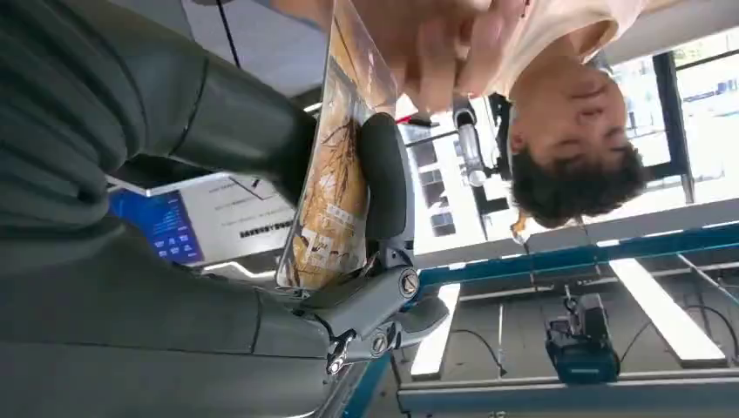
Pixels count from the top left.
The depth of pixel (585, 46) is 0.647 m.
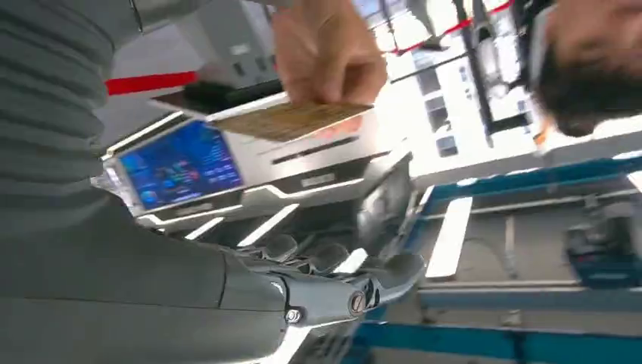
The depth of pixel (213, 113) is 0.870 m.
